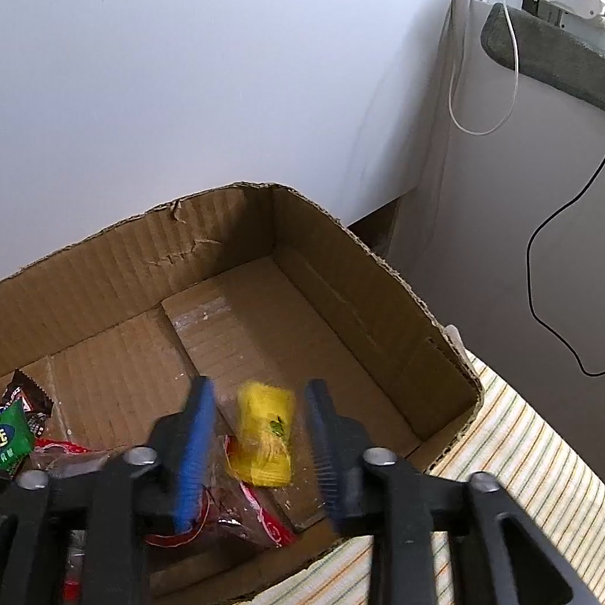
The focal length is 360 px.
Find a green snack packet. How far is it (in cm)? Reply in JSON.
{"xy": [0, 443], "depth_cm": 9.7}
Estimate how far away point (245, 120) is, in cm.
25.8
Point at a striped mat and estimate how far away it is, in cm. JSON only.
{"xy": [516, 484], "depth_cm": 13.2}
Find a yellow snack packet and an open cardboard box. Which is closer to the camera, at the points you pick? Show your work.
Yellow snack packet: at (265, 437), depth ≈ 14.3 cm
Open cardboard box: at (137, 221), depth ≈ 18.1 cm
Depths: 14.3 < 18.1
Answer: yellow snack packet
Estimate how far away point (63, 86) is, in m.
0.160
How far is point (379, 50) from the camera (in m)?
0.280
